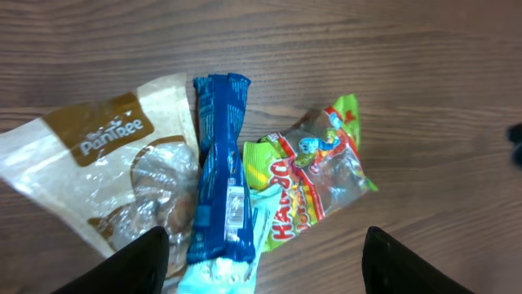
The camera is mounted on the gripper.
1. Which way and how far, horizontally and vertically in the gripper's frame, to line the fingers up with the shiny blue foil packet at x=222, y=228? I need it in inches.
Left: 1.3 in, then down: 3.5 in
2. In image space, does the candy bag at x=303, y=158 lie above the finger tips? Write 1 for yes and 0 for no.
1
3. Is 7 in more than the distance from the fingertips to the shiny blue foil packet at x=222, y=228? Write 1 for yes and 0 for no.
1
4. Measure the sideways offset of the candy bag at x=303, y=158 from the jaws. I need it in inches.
Right: 1.8 in
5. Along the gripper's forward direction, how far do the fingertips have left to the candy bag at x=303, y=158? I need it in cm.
18.4 cm
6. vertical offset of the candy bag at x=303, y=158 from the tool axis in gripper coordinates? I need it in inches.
Down: 2.6 in
